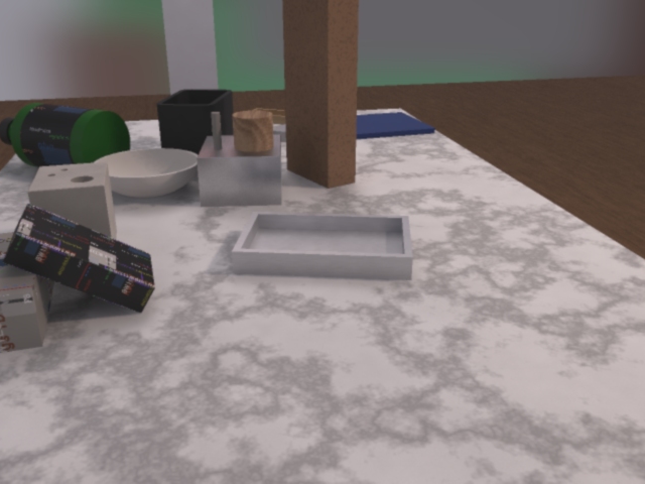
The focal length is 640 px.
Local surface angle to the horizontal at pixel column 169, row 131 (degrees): 90
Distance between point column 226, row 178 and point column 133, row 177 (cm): 8.0
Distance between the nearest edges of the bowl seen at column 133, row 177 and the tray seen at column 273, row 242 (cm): 10.3
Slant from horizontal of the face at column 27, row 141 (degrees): 85
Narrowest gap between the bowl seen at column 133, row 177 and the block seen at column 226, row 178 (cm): 0.4
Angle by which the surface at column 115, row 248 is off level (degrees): 32
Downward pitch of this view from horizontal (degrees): 23
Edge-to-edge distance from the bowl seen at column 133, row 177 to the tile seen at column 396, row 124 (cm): 23.4
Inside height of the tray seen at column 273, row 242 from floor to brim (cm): 1.2
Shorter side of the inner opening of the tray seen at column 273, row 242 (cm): 6.8
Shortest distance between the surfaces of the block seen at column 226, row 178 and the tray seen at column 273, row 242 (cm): 6.1
